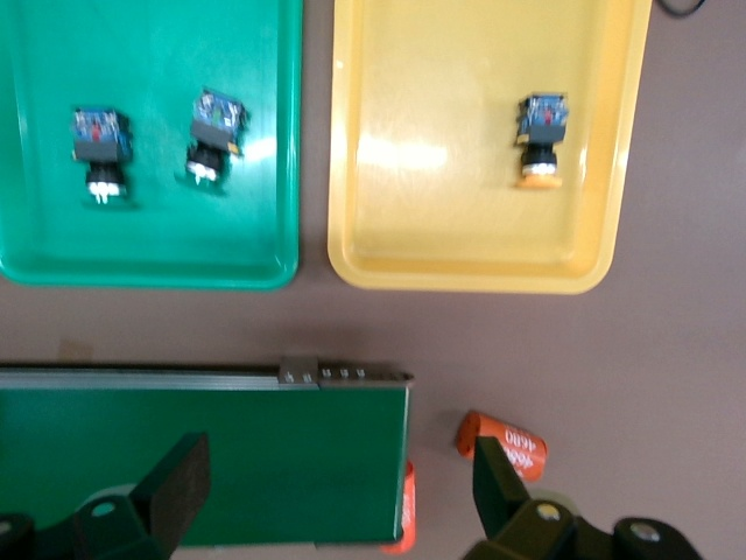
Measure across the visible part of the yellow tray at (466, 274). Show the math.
True size ≈ 26.3 cm
Edge pixels: (331, 140), (628, 148)
Size in the image = √((628 - 331)² + (148 - 140)²) = 297 px
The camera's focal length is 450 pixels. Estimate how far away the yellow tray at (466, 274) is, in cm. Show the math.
Distance from the camera = focal length × true size / size in the image = 450 × 26.3 / 297 = 39.8 cm
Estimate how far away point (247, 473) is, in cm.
37.9
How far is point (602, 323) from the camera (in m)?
0.460
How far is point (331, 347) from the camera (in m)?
0.438
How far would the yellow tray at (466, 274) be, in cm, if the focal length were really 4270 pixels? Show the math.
Distance from the camera = focal length × true size / size in the image = 4270 × 26.3 / 297 = 378.1 cm
